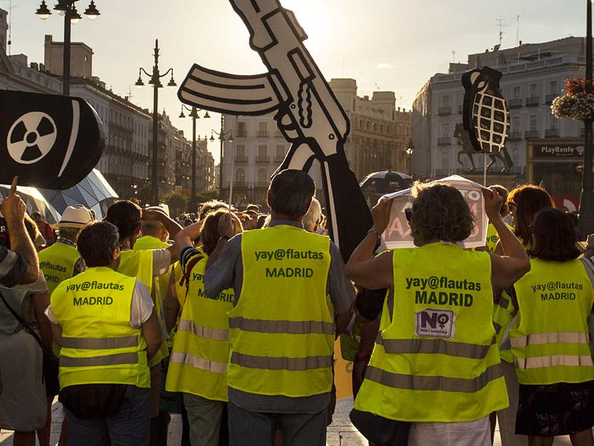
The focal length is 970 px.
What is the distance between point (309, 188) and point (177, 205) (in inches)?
1904

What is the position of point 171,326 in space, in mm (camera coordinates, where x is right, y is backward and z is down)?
(-716, -5641, 589)

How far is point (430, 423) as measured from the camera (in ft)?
12.8

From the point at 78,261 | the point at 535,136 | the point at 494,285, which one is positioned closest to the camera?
the point at 494,285

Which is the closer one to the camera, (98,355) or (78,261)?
(98,355)

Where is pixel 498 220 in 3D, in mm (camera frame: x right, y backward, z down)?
(925, -4416, -12)

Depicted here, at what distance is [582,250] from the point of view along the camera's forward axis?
5.33 metres

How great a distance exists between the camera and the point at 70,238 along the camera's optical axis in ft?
23.4

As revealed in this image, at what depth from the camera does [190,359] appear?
5.08 m

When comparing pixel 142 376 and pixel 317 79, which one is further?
pixel 317 79

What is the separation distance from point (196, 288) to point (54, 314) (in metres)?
0.73

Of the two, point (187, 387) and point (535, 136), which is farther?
point (535, 136)

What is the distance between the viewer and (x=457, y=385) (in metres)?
3.86

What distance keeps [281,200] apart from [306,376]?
0.78m

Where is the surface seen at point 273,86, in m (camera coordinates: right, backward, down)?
(-0.18, -7.41, -1.05)

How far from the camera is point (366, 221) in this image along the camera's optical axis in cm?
740

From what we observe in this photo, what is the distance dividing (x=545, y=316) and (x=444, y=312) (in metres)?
1.51

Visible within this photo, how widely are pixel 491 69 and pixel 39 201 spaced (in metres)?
8.18

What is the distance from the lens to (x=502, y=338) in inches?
205

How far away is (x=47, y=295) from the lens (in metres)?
5.45

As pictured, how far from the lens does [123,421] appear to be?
4959 mm

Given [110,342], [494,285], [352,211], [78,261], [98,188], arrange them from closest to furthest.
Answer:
[494,285], [110,342], [78,261], [352,211], [98,188]

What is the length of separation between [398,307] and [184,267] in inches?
77.4
